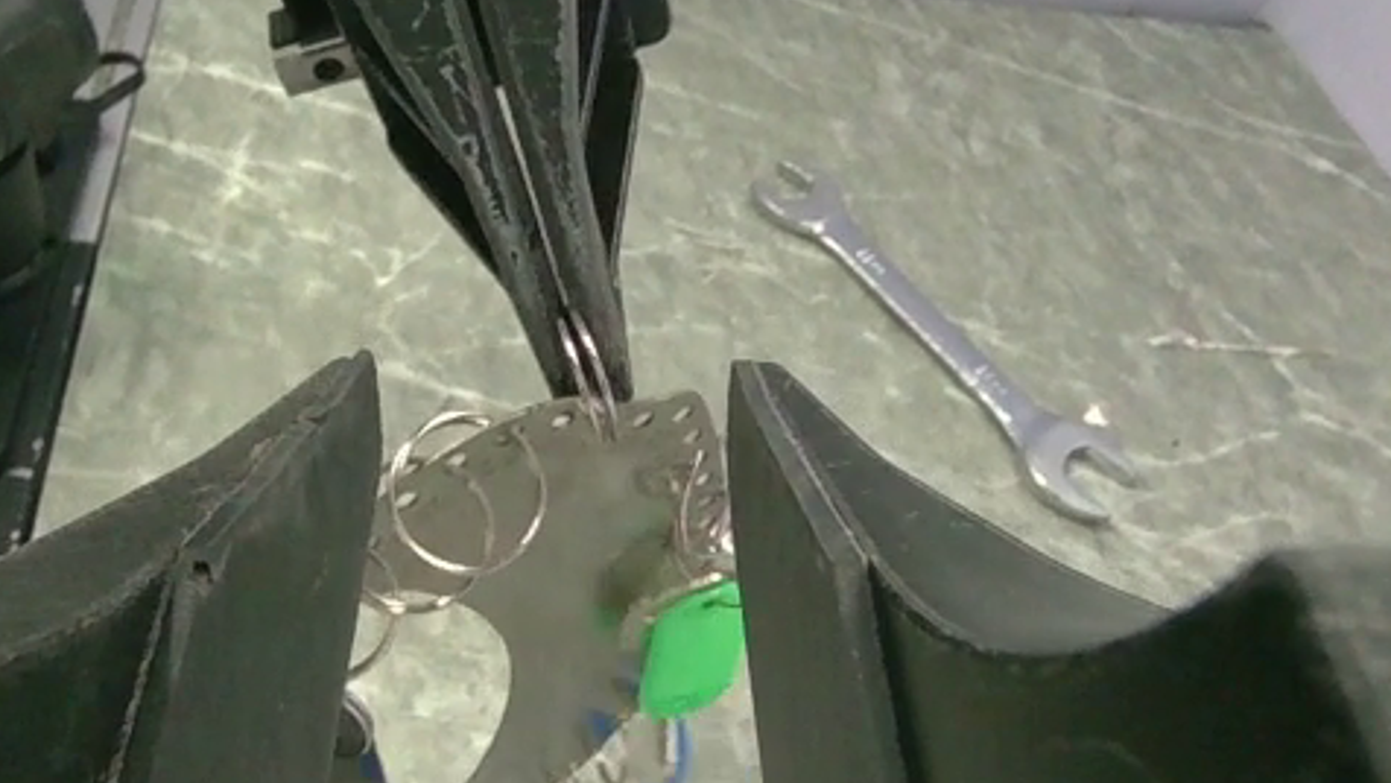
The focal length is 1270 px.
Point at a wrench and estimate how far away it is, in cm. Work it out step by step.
Position in the image: (802, 197)
Edges: (757, 180), (1073, 462)
Span in pixels = sqrt((1073 - 757)^2 + (462 - 180)^2) = 424 px
True span ≈ 19.8 cm
Depth = focal length * true span / span in pixels = 1270 * 19.8 / 424 = 59.3 cm
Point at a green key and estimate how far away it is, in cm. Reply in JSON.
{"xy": [696, 632], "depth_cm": 19.4}
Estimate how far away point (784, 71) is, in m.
0.709
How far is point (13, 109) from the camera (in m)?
0.421
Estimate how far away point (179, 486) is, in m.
0.104
